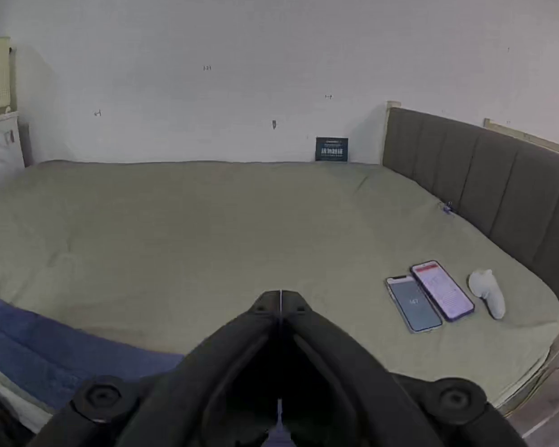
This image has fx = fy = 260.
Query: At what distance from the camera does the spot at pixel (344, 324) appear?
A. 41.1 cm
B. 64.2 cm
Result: A. 41.1 cm
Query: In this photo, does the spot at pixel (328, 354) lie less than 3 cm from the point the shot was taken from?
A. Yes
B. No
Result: B. No
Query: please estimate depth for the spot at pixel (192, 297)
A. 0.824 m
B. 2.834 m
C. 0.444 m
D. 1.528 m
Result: C. 0.444 m
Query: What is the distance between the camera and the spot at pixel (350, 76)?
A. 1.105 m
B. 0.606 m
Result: A. 1.105 m
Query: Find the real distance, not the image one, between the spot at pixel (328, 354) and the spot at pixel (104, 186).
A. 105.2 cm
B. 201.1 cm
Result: A. 105.2 cm
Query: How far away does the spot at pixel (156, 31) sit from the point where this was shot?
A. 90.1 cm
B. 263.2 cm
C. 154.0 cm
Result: A. 90.1 cm
